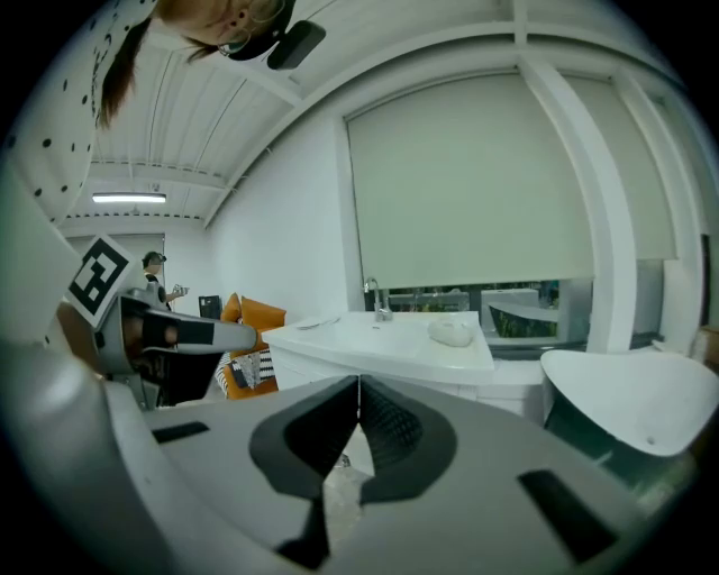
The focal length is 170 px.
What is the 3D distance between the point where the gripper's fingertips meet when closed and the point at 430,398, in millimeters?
55

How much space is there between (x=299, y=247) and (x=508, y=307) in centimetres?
199.8

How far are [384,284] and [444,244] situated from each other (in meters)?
0.475

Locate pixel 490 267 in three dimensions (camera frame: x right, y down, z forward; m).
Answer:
(0.741, -0.119, 0.821)

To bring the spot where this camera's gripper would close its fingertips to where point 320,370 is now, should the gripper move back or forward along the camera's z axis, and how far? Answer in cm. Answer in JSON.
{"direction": "forward", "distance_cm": 55.1}

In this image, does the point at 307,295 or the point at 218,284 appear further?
the point at 218,284

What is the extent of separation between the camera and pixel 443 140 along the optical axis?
2.746ft

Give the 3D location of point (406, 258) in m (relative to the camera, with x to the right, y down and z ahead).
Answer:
(0.301, -0.196, 1.079)

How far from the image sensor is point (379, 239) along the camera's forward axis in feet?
3.819

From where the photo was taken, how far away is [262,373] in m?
1.029

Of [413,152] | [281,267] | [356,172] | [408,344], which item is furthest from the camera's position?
[281,267]

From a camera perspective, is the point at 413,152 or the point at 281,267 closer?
the point at 413,152

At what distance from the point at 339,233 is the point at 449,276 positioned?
767 mm

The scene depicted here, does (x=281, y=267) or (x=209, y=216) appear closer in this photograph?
(x=281, y=267)

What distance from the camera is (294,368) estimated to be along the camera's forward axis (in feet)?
2.474

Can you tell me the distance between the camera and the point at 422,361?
0.420m

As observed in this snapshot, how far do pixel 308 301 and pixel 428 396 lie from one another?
1.346 meters

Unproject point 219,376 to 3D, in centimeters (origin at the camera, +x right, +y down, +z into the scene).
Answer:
(-112.4, 70.6, 102.7)

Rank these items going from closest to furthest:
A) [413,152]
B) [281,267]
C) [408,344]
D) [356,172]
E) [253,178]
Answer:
[408,344], [413,152], [356,172], [281,267], [253,178]

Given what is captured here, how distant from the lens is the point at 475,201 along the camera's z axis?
81.3cm

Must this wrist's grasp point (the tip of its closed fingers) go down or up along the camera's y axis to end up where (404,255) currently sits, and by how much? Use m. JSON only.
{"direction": "up", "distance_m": 0.272}

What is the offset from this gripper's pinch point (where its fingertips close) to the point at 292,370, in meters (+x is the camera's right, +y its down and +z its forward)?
(-0.331, 0.354, 0.657)

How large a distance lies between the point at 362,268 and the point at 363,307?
29.5cm

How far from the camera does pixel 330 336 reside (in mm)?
865

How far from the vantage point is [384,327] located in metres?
0.882

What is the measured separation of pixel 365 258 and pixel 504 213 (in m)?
0.947

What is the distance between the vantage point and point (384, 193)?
3.603 feet
